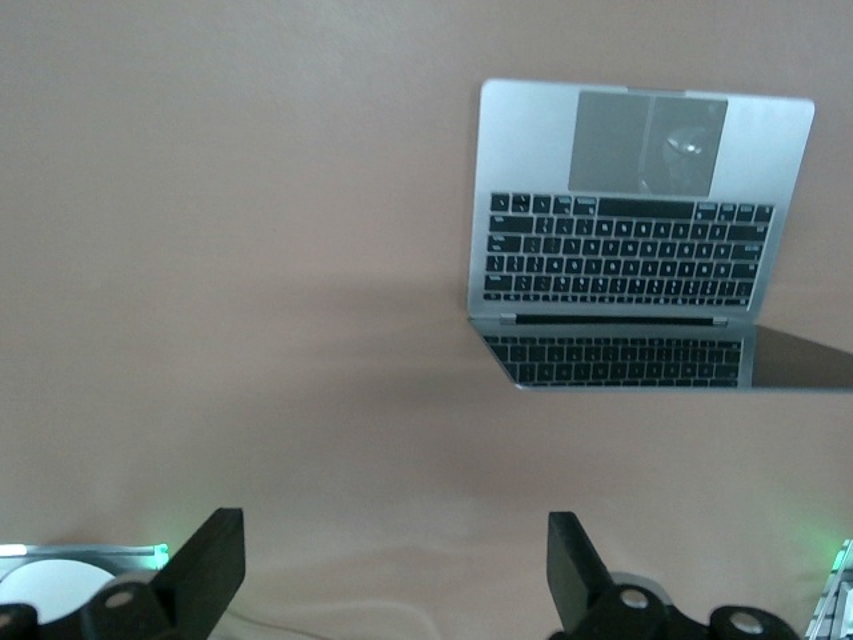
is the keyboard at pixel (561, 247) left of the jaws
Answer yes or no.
no
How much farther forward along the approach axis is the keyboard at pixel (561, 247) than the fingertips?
32.7 cm
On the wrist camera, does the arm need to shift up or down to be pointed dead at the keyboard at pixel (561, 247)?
up
